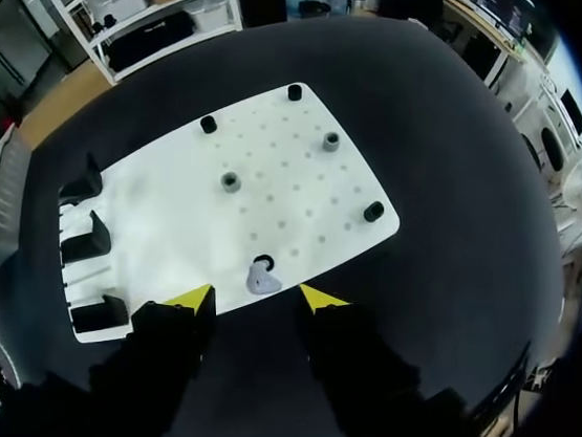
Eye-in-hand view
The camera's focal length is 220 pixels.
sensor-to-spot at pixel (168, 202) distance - 15.0 centimeters
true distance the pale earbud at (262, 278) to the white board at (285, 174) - 8.1 centimeters
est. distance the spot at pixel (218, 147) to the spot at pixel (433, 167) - 19.0 centimeters
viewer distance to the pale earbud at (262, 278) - 10.6 centimeters
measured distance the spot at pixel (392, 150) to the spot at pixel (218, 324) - 19.3 centimeters
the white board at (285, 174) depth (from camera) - 15.8 centimeters
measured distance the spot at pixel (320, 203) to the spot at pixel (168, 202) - 11.3 centimeters
